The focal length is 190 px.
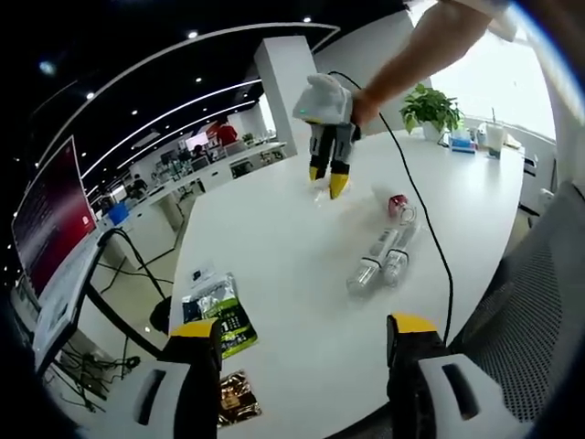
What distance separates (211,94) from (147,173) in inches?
113.45

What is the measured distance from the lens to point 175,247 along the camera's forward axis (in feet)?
7.443

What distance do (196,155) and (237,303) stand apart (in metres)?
4.785

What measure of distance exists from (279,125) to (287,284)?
3.092 meters

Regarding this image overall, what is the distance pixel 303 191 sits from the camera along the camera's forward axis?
54.8 centimetres

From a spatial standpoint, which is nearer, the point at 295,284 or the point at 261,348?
the point at 261,348

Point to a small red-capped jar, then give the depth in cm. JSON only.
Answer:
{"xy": [399, 204], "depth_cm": 32.7}

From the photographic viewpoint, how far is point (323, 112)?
23.3 centimetres

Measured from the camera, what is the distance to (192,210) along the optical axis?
73.9cm

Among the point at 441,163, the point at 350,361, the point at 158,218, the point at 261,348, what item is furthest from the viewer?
the point at 158,218

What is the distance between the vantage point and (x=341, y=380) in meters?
0.137

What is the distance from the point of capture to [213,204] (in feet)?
2.315

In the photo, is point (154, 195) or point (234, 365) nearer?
point (234, 365)

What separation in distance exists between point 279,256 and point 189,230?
0.393 meters

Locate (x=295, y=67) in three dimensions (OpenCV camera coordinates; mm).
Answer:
(-80, -2354, 2043)

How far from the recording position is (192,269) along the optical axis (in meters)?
0.352

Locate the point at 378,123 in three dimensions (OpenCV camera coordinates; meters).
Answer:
(1.205, -1.654, 2.493)

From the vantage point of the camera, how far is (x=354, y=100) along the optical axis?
257 mm
